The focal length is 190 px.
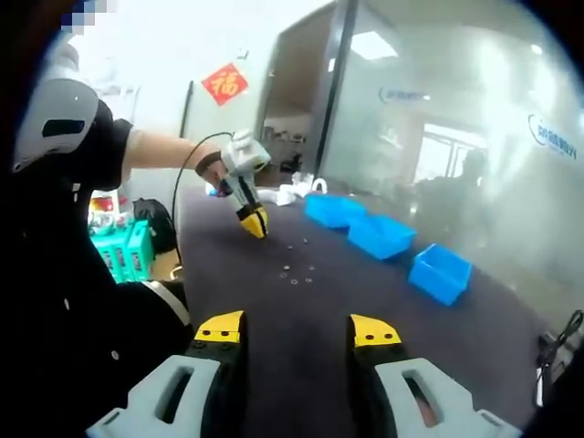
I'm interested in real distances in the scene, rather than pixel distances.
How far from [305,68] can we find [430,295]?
5.226 ft

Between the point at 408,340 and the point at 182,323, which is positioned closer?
the point at 408,340

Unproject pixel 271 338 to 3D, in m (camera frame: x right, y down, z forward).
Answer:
(-0.032, 0.120, 0.178)

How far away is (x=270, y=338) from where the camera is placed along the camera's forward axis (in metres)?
0.18

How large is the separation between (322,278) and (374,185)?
1.958 feet

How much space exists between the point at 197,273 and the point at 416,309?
340 mm

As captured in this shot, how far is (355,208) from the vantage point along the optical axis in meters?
0.60

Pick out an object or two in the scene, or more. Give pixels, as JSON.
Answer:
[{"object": "glass wall", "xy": [438, 137]}, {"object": "bins", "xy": [381, 235]}]

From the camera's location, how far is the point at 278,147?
5.265 feet

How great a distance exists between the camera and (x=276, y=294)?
9.74 inches

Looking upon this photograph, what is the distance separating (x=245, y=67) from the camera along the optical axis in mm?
1284

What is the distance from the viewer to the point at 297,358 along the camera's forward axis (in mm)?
161

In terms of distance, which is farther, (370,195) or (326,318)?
(370,195)

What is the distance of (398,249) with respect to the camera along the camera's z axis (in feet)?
1.38

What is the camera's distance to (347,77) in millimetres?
770

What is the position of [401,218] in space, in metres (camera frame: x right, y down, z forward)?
(0.387, -0.027, 0.676)

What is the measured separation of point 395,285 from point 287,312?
0.679 ft
